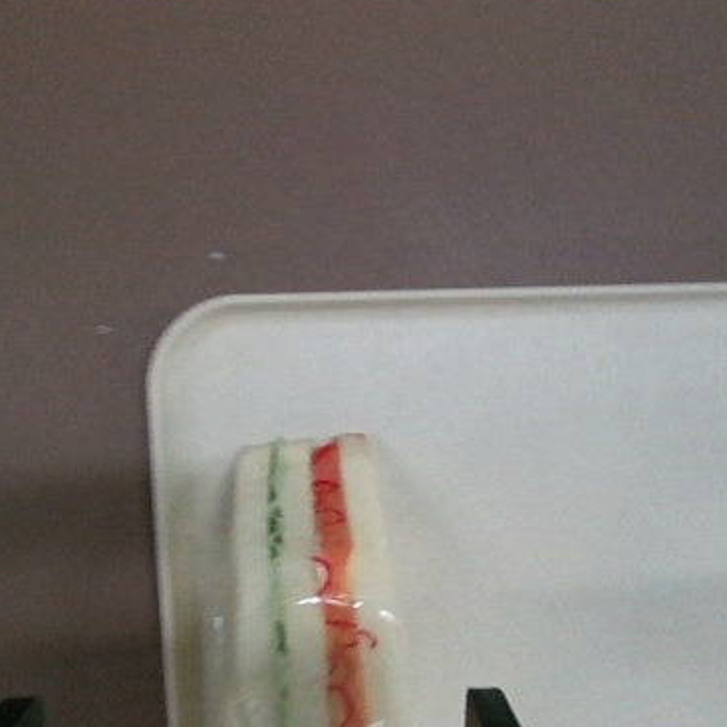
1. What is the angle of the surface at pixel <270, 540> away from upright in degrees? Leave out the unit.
42
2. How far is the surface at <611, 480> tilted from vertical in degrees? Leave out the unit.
90
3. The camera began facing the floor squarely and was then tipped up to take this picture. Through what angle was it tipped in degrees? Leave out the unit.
7
